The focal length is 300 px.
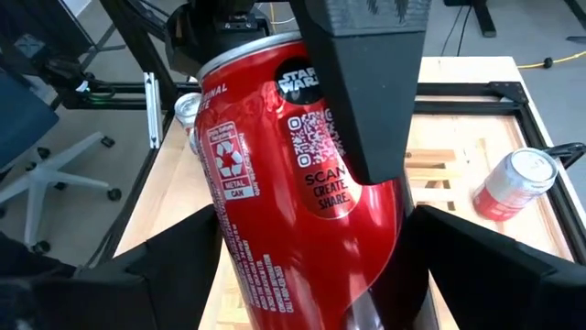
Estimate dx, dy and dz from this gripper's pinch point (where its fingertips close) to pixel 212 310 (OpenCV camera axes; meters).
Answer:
(-0.136, 0.194, 0.321)

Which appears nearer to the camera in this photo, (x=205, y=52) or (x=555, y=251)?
(x=205, y=52)

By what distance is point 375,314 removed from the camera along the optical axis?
3.22 inches

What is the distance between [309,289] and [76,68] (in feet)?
2.614

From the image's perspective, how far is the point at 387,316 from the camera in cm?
8.3

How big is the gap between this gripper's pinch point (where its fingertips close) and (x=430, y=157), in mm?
480

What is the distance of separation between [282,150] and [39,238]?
189.1 cm

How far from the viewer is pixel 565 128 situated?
153.4 cm

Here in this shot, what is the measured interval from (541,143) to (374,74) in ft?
2.003

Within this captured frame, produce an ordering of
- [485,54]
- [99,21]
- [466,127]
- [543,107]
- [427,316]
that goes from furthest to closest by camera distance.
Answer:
[99,21] > [485,54] > [543,107] > [466,127] > [427,316]

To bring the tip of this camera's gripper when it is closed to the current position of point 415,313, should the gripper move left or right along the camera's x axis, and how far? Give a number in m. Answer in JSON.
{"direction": "right", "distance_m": 0.024}

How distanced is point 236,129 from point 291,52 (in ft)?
0.080

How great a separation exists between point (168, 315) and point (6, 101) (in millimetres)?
1526

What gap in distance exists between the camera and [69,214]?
58.87 inches

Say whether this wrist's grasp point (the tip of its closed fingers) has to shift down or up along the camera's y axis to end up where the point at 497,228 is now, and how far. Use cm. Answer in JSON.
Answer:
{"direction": "down", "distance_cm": 8.0}

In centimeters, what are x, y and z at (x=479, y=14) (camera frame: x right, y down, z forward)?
(128.6, -107.2, 209.2)

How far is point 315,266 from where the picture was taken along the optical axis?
3.12 inches

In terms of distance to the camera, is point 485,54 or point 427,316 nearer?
point 427,316

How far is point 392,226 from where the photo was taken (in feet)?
0.266

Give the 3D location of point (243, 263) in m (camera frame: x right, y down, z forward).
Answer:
(-0.016, 0.029, 0.086)

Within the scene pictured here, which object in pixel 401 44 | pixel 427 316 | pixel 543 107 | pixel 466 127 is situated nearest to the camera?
pixel 401 44

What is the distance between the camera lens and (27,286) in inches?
1.41

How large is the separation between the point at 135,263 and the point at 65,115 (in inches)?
93.09

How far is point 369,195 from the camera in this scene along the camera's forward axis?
0.078 m

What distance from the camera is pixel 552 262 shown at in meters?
0.065

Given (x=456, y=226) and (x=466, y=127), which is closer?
(x=456, y=226)

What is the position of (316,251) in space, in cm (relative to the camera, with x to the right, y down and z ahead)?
(0.5, 2.3, 7.8)
